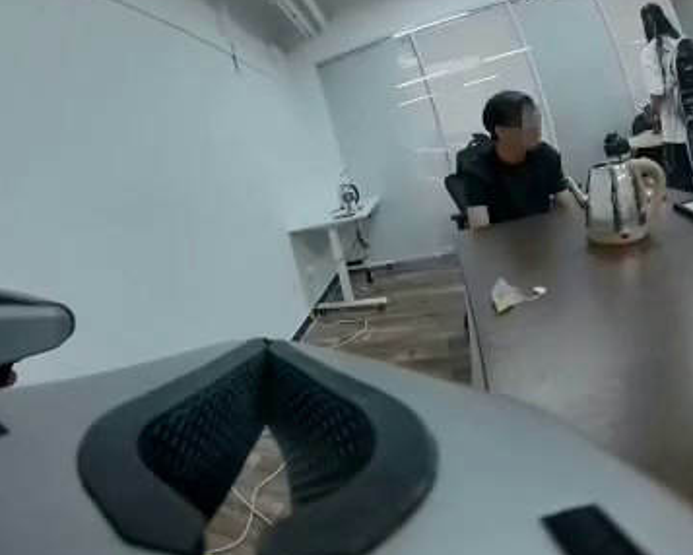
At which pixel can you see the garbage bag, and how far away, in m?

No garbage bag in view

